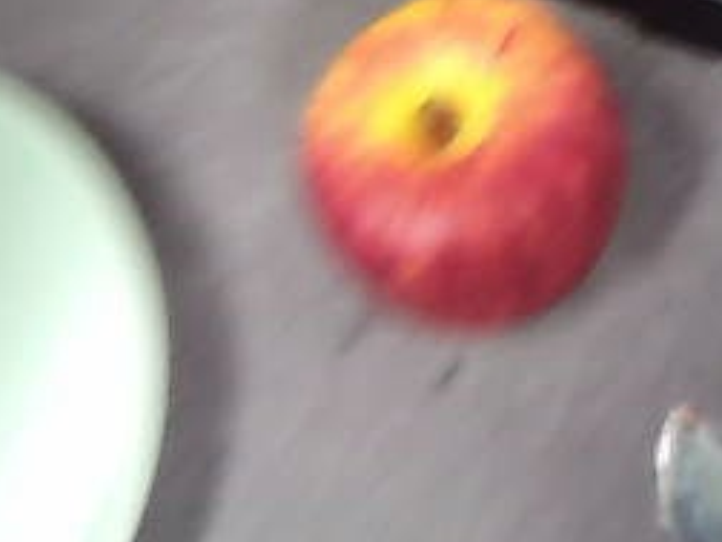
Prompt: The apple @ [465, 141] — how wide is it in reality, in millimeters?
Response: 66 mm.

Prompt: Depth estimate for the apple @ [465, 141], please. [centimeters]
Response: 26.5 cm.

